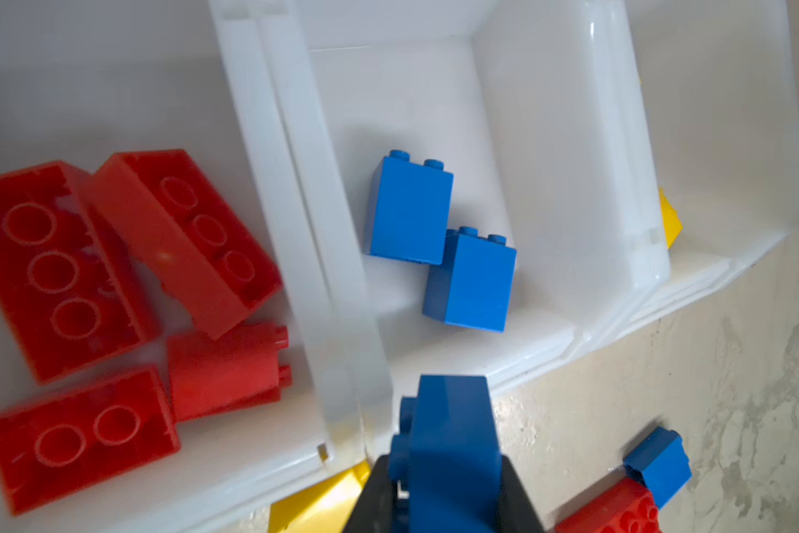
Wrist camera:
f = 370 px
Compare the depth of the white bin @ (461,55) and the blue lego @ (409,202); which is closer to the camera?
the blue lego
Compare the depth of the slim red lego @ (61,444) and the blue brick @ (655,464); which is closer to the camera?
the slim red lego
Grasp planning: width of the blue lego @ (409,202) (centimetres)?
~3.4 centimeters
Distance of the blue lego @ (409,202) relative to the slim red lego @ (61,444) (centimetres)?
~14.4 centimeters
